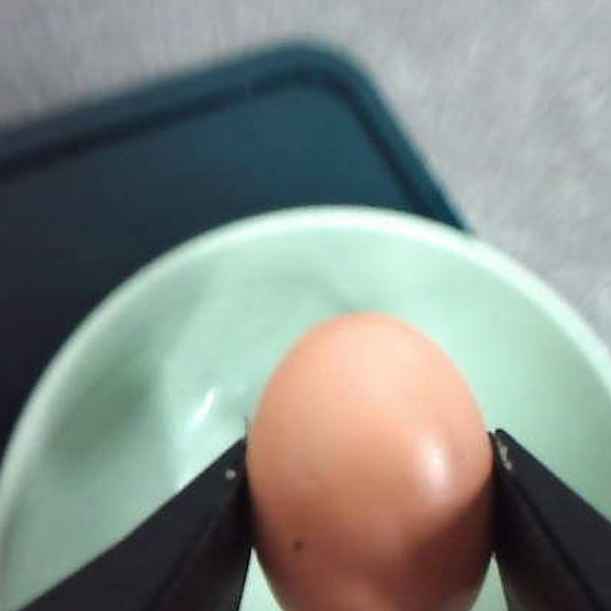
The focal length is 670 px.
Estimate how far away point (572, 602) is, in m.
0.080
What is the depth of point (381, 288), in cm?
16.9
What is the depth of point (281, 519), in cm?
10.3
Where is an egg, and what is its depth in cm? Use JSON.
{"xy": [367, 453], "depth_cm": 10.0}
